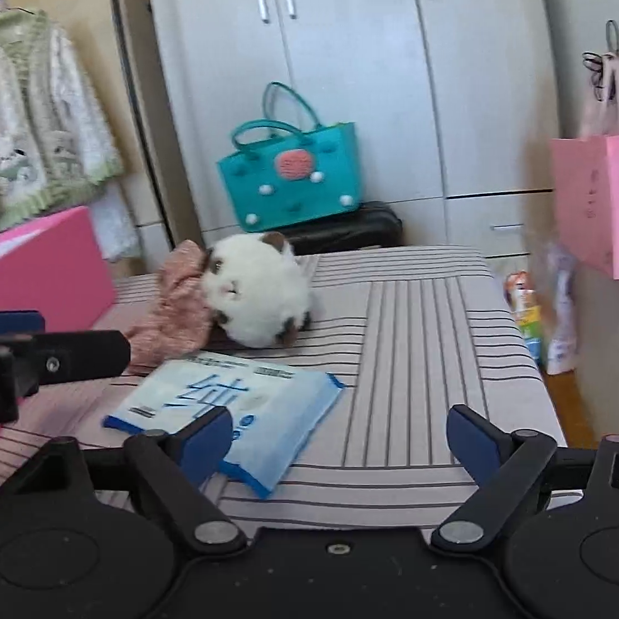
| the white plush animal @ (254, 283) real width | 2.7 in |
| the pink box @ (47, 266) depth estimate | 12.0 in |
